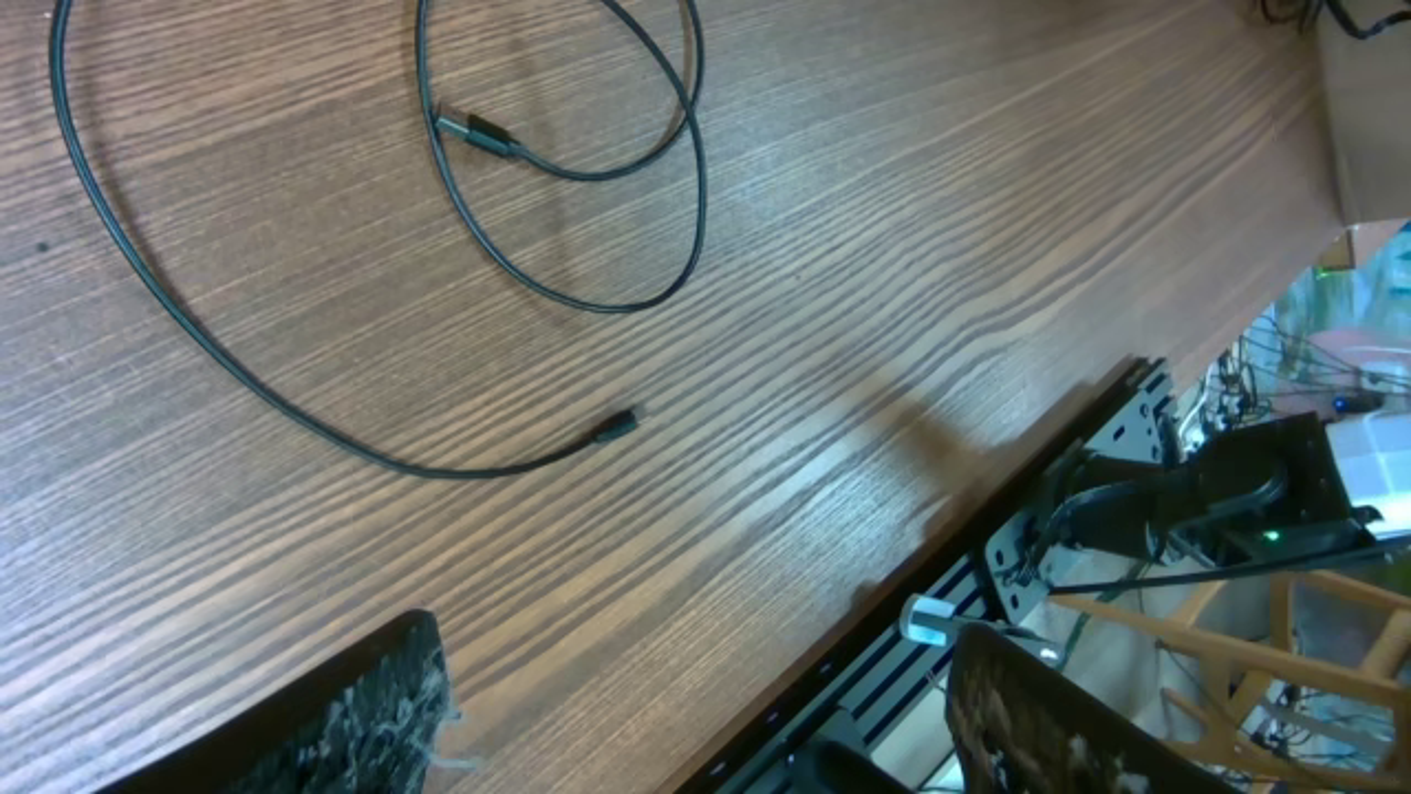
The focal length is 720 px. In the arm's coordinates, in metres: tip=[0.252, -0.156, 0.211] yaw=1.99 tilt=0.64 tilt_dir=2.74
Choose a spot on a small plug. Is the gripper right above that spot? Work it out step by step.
Small plug: pixel (488, 135)
Spot straight below the gripper: (438, 460)
Error right in the image ≈ 0.018 m
Error up in the image ≈ 0.134 m
Image right, in the arm's axes = (cos(yaw), sin(yaw)) = (cos(1.99), sin(1.99)) = (-0.407, 0.913)
Image up, in the arm's axes = (-sin(yaw), cos(yaw)) = (-0.913, -0.407)
Move = error right × image right + error up × image up = 0.018 × (-0.407, 0.913) + 0.134 × (-0.913, -0.407) = (-0.130, -0.038) m
Target = tip + move = (0.252, -0.156) + (-0.130, -0.038) = (0.122, -0.194) m
Length of the move = √((-0.130)² + (-0.038)²) = 0.135 m
Lined up (within 0.02 m)? 0.135 ≥ 0.02, so no
